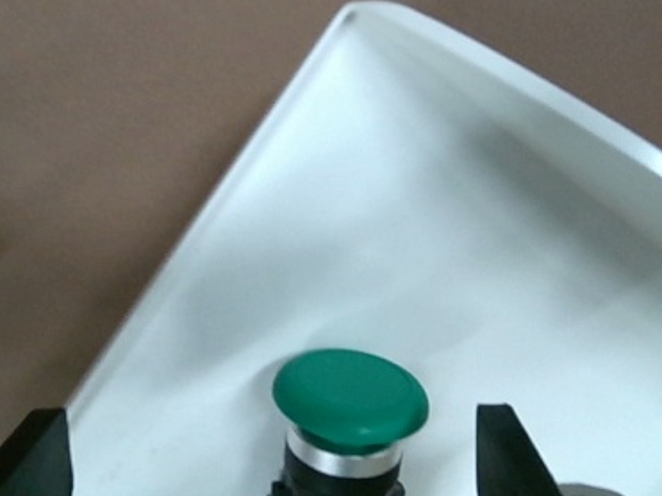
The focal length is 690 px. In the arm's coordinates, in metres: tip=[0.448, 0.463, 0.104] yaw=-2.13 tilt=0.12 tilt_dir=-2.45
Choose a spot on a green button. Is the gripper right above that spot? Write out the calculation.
Green button: at (352, 398)
Where the gripper would land: (268, 380)
Error right in the picture ≈ 0.018 m
Error up in the picture ≈ 0.007 m, after correcting for the viewing angle (in raw pixels, the point is below the landing spot)
Picture right, in the arm's axes = (cos(yaw), sin(yaw)) = (cos(-2.13), sin(-2.13)) = (-0.531, -0.848)
Picture up, in the arm's axes = (-sin(yaw), cos(yaw)) = (0.848, -0.531)
Move = error right × picture right + error up × picture up = 0.018 × (-0.531, -0.848) + 0.007 × (0.848, -0.531) = (-0.004, -0.019) m
Target = tip + move = (0.448, 0.463) + (-0.004, -0.019) = (0.444, 0.444) m
Distance to move = √((-0.004)² + (-0.019)²) = 0.019 m
Lined up (within 0.02 m)? 0.019 < 0.02, so yes
